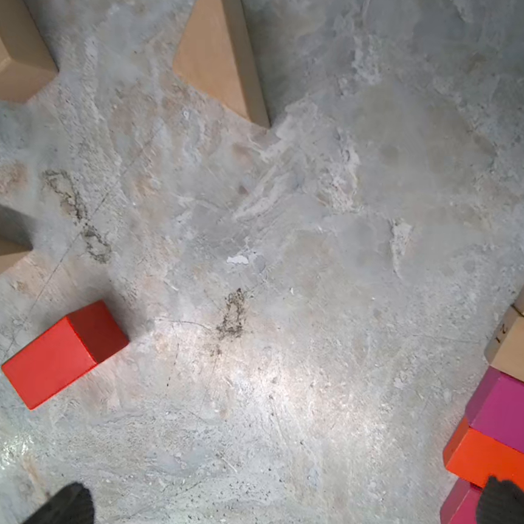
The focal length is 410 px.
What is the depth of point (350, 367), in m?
0.21
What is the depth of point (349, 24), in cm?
17.9
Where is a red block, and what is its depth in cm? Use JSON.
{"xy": [84, 338], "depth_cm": 21.3}
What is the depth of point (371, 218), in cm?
19.4
